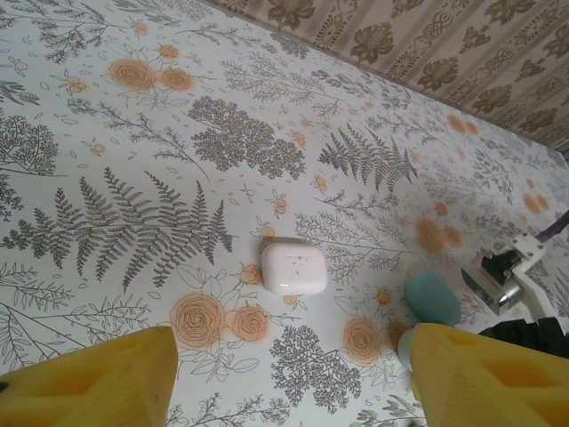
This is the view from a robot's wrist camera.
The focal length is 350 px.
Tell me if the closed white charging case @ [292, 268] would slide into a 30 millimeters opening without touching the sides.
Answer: No.
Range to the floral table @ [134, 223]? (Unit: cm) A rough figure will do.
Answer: 27 centimeters.
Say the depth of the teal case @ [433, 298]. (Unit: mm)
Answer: 337 millimeters.
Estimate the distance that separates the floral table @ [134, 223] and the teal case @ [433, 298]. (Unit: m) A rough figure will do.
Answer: 0.28 meters.
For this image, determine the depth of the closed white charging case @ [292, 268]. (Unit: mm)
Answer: 286 millimeters.
